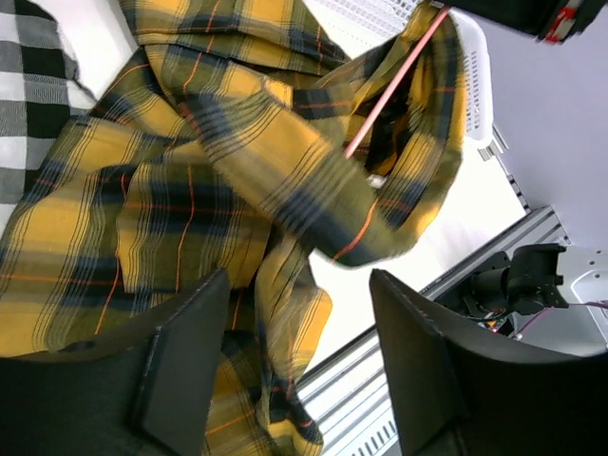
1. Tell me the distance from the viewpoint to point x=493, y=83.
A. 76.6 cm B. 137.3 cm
A.
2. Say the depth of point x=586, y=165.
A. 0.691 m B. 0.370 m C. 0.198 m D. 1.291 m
A.
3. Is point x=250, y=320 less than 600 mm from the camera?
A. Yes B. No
A.
